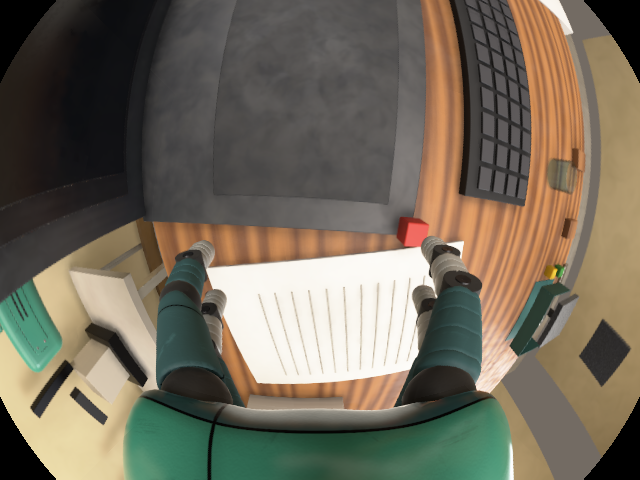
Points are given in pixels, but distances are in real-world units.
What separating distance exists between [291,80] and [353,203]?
0.550ft

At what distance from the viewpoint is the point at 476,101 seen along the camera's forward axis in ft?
0.662

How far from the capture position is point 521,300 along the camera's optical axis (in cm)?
35.7

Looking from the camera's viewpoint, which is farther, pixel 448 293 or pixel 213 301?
pixel 213 301

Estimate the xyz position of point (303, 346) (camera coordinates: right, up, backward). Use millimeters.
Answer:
(-30, -192, -354)

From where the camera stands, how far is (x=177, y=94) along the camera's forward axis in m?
0.195

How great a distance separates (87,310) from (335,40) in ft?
4.103

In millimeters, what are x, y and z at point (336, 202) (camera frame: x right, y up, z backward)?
(20, 45, -255)

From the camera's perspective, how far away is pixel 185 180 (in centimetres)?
23.9

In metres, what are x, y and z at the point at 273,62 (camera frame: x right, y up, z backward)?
(-0.055, 0.210, -0.189)

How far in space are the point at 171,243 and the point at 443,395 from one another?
0.371 metres

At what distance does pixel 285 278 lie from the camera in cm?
30.4

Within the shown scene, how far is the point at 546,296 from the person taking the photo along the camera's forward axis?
29.5cm

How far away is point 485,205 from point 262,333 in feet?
1.434

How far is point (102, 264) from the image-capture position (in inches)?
26.13

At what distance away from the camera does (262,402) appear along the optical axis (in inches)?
16.41

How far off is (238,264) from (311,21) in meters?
0.352

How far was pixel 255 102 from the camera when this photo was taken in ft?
0.679

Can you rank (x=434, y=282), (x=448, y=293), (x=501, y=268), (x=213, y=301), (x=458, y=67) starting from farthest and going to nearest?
(x=501, y=268) > (x=458, y=67) > (x=213, y=301) > (x=434, y=282) > (x=448, y=293)

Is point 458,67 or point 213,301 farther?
point 458,67

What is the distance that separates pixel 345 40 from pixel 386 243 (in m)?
0.279

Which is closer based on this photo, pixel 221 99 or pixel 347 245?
pixel 221 99

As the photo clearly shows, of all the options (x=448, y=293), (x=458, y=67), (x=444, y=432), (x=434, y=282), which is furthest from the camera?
(x=458, y=67)
